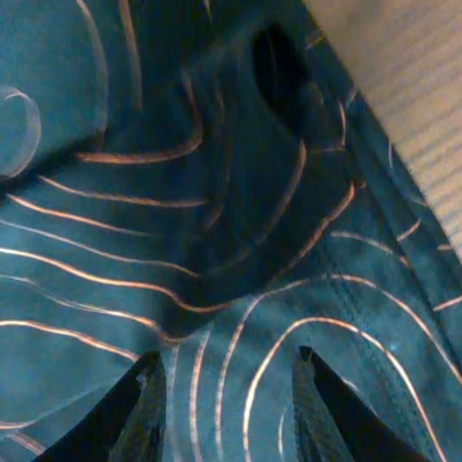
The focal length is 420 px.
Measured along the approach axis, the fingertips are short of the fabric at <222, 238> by 0.028 meters.
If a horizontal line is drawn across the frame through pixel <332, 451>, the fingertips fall above it.
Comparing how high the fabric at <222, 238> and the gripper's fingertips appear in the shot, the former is higher.
